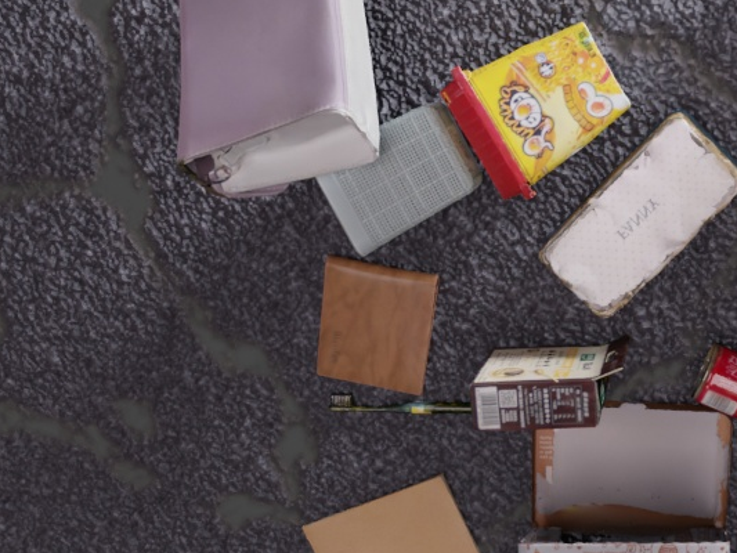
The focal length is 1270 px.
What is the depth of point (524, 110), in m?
0.957
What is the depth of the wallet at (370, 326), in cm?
112.3
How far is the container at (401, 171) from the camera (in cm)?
104.8
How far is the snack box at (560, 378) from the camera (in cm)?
106.8
